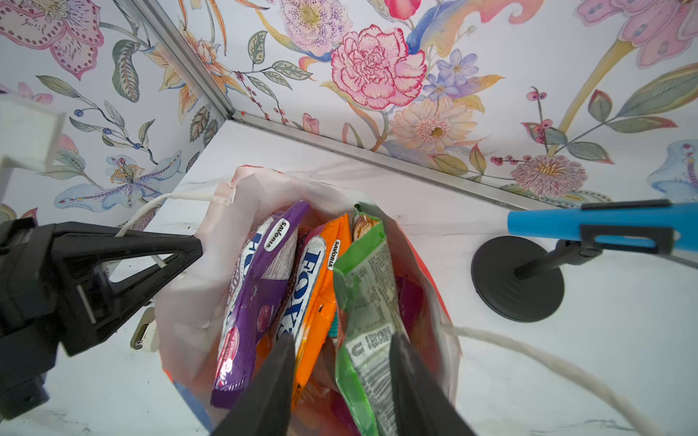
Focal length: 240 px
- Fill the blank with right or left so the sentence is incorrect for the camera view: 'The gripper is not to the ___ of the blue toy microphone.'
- left
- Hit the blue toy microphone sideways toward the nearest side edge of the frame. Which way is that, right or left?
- right
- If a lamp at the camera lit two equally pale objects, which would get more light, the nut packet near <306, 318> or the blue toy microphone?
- the nut packet
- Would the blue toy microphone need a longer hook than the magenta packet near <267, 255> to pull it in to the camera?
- yes
